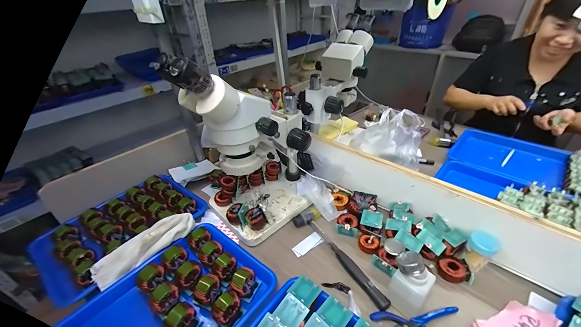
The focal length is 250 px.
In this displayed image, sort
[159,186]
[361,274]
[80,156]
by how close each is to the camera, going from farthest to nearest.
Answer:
[80,156]
[159,186]
[361,274]

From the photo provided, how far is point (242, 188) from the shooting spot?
67.7 cm

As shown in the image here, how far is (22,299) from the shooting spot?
4.266 ft

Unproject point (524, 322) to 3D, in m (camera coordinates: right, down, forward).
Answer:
(0.380, 0.258, 0.406)

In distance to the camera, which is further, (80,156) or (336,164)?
(80,156)

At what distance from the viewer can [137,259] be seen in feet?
1.71

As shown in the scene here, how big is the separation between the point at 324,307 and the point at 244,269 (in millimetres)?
163

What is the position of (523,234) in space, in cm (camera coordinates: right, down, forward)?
(47.2, 14.5, 50.7)

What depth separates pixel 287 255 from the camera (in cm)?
55.9

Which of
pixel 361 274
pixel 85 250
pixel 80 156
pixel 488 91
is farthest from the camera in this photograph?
pixel 80 156

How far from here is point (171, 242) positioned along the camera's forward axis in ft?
1.80

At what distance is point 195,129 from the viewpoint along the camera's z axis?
0.84 m

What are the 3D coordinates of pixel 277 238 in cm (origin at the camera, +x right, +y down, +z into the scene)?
(-3.1, 18.1, 60.3)

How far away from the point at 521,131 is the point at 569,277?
842 mm

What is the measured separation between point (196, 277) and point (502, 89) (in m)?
1.22

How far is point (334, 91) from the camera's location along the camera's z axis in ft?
2.50

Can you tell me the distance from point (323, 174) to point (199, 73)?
436 millimetres

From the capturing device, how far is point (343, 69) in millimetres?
831

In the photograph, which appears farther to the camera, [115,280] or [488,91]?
[488,91]

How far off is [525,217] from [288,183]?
0.50 meters

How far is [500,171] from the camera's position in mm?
774

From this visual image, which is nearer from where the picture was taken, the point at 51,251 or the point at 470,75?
the point at 51,251

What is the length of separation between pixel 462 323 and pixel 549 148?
75.9 cm
